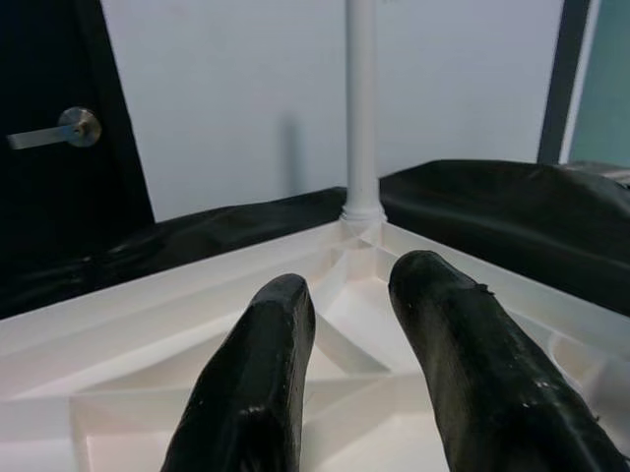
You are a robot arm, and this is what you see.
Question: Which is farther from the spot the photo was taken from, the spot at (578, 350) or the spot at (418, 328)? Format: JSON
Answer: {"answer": "spot at (578, 350)"}

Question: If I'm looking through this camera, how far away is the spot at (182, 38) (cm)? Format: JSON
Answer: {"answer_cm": 53.5}

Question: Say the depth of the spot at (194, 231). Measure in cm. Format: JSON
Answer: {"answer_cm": 54.7}

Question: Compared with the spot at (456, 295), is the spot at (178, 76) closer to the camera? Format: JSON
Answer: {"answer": false}

